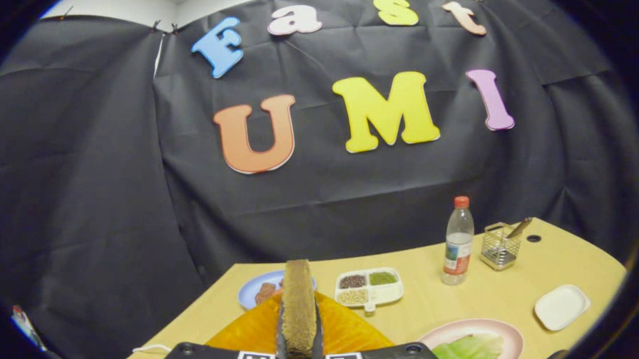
Need to know if point (x=473, y=138) is further from the camera than point (x=227, y=300).
Answer:
yes
Determine whether the light wooden bench at (x=430, y=307) is positioned at a distance of less than 90 cm from the camera.
Answer:
yes
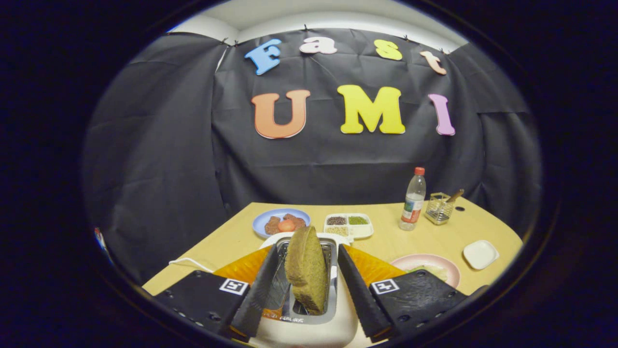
Need to know if point (x=374, y=278) is further from the camera than the plastic bottle at (x=414, y=199).
Answer:
no
Determine whether point (x=260, y=165) is positioned at a distance of less than 40 cm from the camera.
Answer:
no
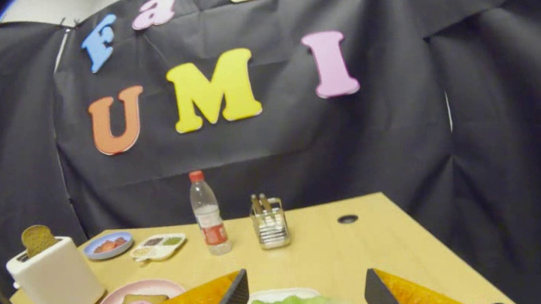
Need to know if the light wooden table at (x=352, y=251) is further from the camera than the small white palette-like dish at (x=159, y=247).
Answer:
no
Determine whether point (x=392, y=148) is positioned at a distance of less than 200 cm from the camera.
Answer:
yes
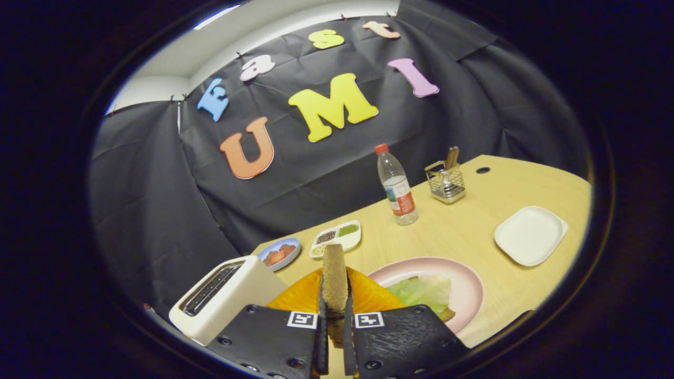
Need to know if the wooden table at (x=474, y=232) is further from the camera than the pink plate at (x=463, y=279).
Answer:
yes
Determine whether the divided condiment dish at (x=337, y=237) is positioned at a distance of less than 30 cm from the camera.
Answer:
no
